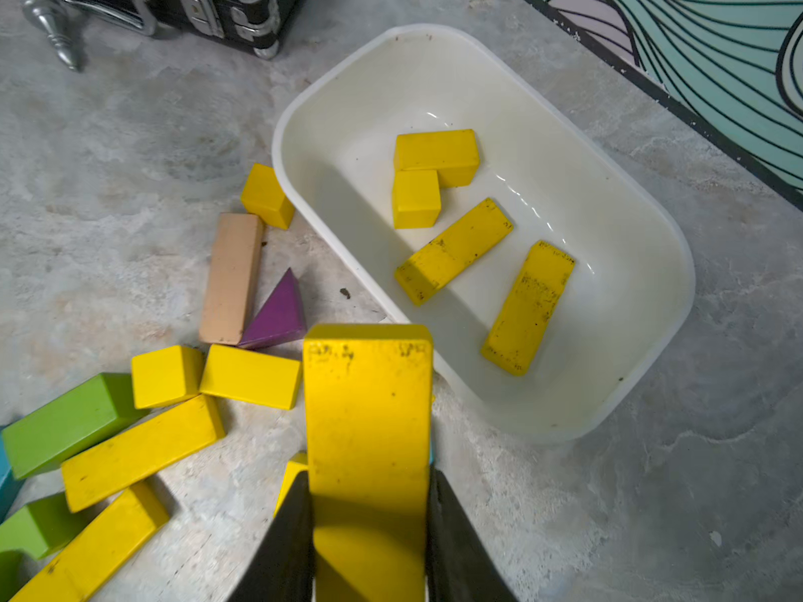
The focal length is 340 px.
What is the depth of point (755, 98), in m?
0.291
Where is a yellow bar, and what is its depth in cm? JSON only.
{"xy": [515, 337], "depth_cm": 23.5}
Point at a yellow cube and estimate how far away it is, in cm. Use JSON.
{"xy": [167, 370], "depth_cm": 20.7}
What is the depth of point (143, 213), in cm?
25.8
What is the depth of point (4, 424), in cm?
22.0
